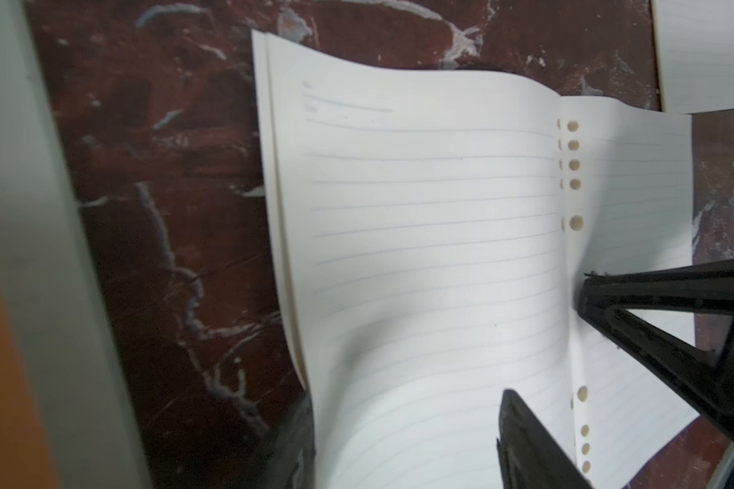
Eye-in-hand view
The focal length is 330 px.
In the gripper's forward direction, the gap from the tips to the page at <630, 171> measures 13.4 cm.
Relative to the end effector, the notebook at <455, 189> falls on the right.
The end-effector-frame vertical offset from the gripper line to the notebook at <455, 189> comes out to 3.6 cm up.
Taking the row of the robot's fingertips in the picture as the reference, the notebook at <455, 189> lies above it.
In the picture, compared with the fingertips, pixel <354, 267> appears higher.
